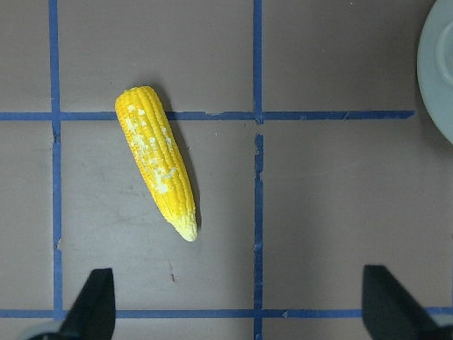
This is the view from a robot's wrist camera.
(1) Need depth of the lid at pixel 449,52 from the camera. (in centimetres) Use a full sentence.
Solution: The estimated depth of the lid at pixel 449,52 from the camera is 38.8 centimeters.
(2) Tell me which way, left or right, the TCP should go for the lid at pixel 449,52. Use a full sentence.
Solution: To line up with the lid at pixel 449,52, the gripper must shift right.
